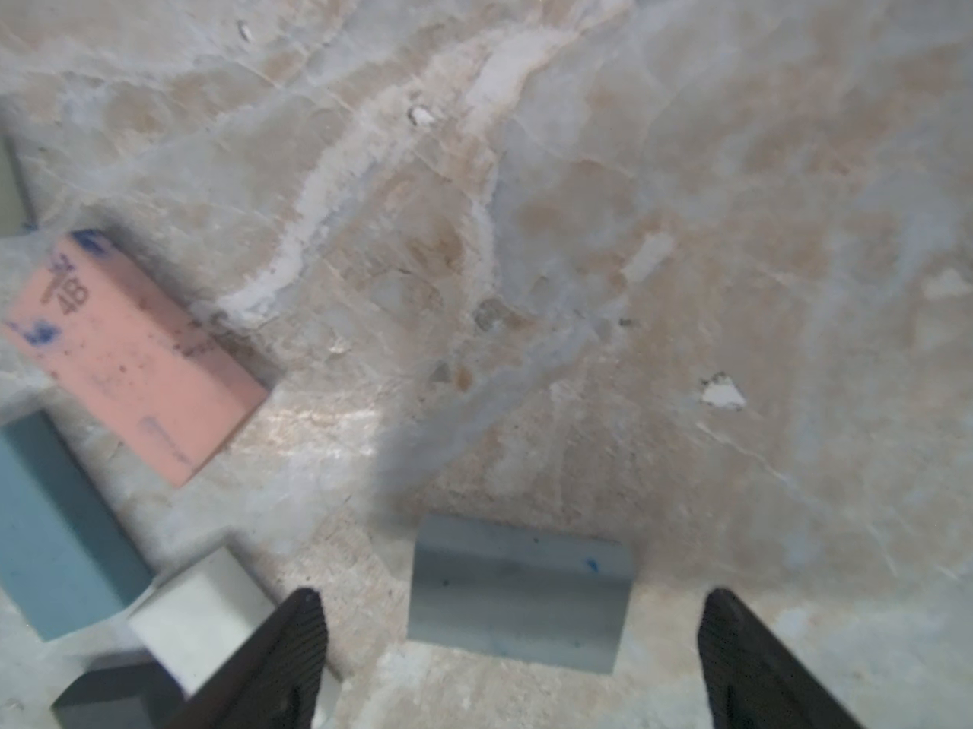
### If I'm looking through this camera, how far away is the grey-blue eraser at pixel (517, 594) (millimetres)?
Depth: 104 mm.

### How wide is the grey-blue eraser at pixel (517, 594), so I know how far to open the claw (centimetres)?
Probably around 2.6 cm.

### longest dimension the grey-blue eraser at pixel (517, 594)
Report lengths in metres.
I'd put the grey-blue eraser at pixel (517, 594) at 0.044 m.

